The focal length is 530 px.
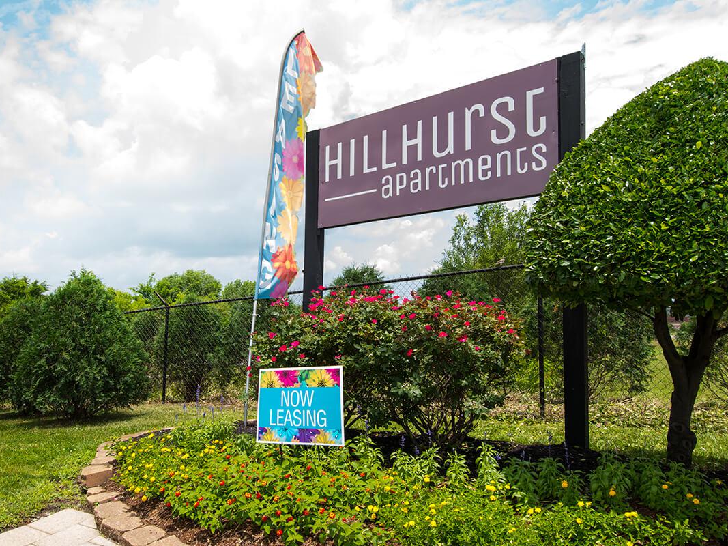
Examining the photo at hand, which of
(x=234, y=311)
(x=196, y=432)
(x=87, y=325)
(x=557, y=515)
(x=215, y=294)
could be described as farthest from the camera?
(x=215, y=294)

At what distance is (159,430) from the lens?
510 centimetres

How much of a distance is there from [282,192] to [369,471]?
3.91 m

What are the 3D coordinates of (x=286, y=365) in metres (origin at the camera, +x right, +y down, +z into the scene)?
(-0.63, 0.75, 4.25)

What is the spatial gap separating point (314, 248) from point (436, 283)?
19.0 ft

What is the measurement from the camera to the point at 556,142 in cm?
426

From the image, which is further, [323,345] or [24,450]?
[24,450]

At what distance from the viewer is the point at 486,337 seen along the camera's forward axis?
12.9ft

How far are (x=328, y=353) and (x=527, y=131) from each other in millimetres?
2456

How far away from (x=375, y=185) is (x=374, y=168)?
188 millimetres

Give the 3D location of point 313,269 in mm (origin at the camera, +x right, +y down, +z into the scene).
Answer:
(-554, -34, 5741)

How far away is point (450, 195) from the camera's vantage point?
4.78 meters

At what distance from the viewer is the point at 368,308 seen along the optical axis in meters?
4.09

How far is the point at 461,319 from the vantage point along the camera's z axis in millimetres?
3853

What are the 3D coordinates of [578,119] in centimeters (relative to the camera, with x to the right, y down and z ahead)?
(169, -121, 419)

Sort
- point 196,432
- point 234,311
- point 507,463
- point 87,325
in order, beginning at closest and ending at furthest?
point 507,463
point 196,432
point 87,325
point 234,311

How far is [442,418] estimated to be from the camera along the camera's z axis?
4.07 metres

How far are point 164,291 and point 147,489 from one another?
4620cm

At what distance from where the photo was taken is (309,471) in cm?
332

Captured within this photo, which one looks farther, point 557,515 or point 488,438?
point 488,438

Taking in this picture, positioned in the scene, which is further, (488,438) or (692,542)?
(488,438)

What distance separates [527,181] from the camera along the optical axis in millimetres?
4354

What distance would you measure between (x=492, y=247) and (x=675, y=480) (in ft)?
60.2
